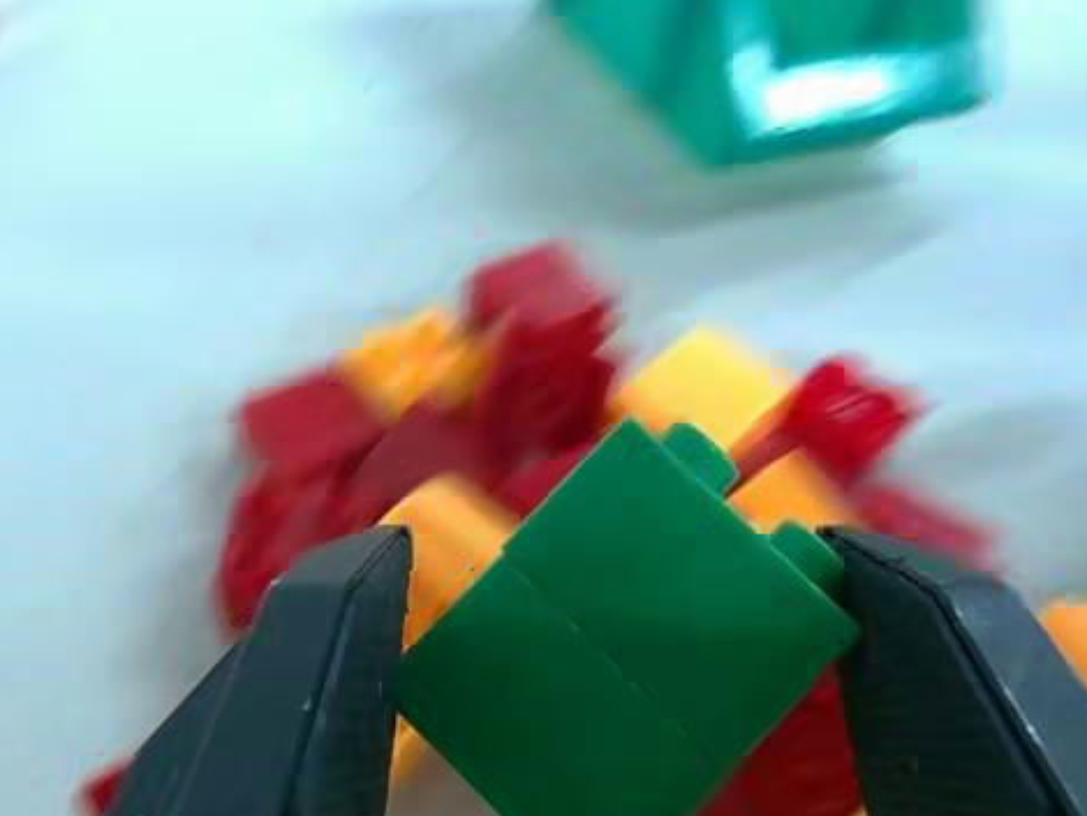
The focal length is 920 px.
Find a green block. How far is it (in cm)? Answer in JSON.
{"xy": [526, 706], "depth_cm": 9.4}
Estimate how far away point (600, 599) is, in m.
0.092
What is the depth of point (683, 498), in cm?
9.1
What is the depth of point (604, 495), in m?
0.093
